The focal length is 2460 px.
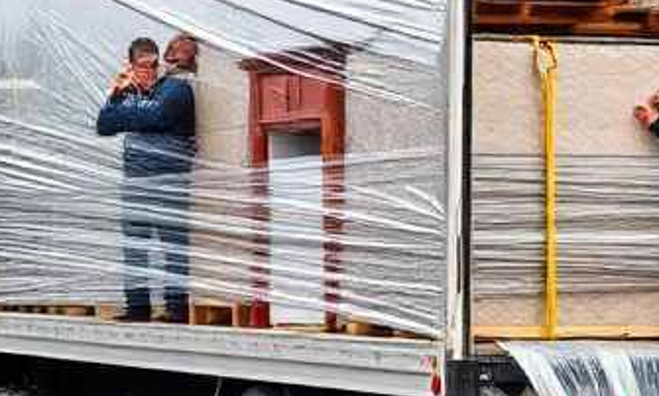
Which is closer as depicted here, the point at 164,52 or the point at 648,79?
the point at 648,79

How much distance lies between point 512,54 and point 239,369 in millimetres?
1914

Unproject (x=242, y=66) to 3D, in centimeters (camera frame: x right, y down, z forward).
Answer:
(-36, -56, 1039)

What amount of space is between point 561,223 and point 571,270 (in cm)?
18

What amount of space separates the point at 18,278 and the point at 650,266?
4549mm

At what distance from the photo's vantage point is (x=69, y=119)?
1213cm

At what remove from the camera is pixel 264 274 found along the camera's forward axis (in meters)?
10.1

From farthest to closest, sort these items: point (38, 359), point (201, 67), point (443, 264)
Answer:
point (38, 359)
point (201, 67)
point (443, 264)

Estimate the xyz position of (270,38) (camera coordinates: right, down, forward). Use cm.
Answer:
(-24, -66, 1014)

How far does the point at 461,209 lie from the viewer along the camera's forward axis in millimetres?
8630

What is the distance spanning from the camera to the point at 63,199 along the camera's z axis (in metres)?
12.2

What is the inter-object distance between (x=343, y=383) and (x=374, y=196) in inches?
28.0

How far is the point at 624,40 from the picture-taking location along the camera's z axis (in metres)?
9.33

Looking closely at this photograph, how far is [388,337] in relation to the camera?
9.08 metres

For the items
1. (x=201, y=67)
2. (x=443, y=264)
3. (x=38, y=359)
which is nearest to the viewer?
(x=443, y=264)

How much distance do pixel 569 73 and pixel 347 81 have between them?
0.88 metres

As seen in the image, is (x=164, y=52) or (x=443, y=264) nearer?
(x=443, y=264)

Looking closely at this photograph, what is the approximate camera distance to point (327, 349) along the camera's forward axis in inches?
369

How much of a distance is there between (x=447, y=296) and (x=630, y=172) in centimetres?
104

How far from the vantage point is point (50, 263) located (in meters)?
12.4

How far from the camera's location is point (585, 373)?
8.79 meters

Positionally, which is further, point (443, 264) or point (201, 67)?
point (201, 67)

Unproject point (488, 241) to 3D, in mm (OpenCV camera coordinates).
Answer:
(582, 159, 8978)
